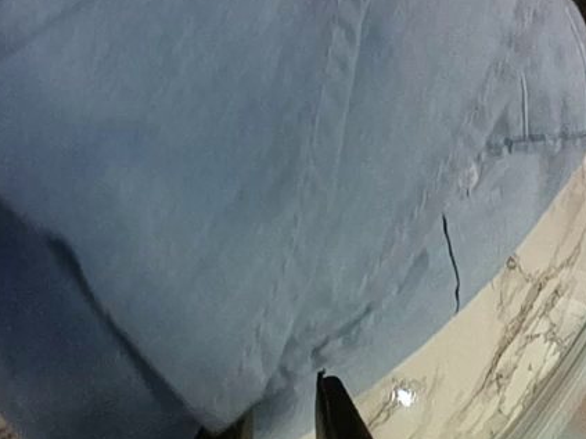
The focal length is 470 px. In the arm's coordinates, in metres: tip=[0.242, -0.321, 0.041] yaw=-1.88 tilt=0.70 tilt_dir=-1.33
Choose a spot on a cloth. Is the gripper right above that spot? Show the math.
Cloth: pixel (175, 110)
Spot straight below the gripper: (215, 342)
Gap right in the image ~ -0.020 m
Gap up in the image ~ 0.062 m
Image right, in the arm's axes = (cos(yaw), sin(yaw)) = (cos(-1.88), sin(-1.88)) = (-0.304, -0.953)
Image up, in the arm's axes = (-sin(yaw), cos(yaw)) = (0.953, -0.304)
Move = gap right * image right + gap up * image up = -0.020 * (-0.304, -0.953) + 0.062 * (0.953, -0.304) = (0.065, 0.000) m
New position = tip + move = (0.242, -0.321) + (0.065, 0.000) = (0.307, -0.321) m
Distance to move = sqrt(0.065**2 + 0.000**2) = 0.065 m
Lined up (within 0.02 m)? 0.065 >= 0.02, so no
